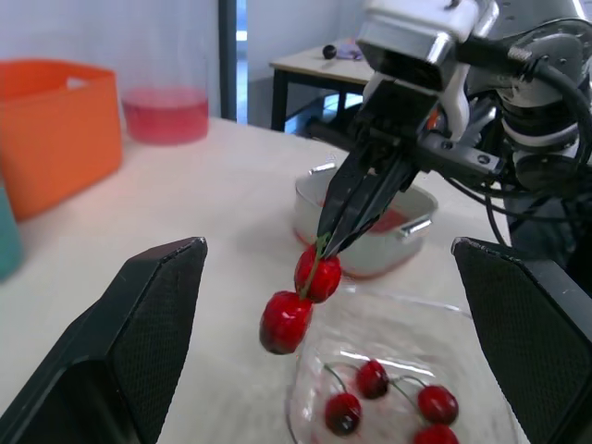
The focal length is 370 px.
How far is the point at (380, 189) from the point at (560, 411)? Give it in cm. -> ~14.2 centimetres
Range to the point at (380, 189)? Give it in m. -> ~0.194 metres
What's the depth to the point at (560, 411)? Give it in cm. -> ~6.1 centimetres
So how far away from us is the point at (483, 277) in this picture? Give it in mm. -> ~84 millimetres
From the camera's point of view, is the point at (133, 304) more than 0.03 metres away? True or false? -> true
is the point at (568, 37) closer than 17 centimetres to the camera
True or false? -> false
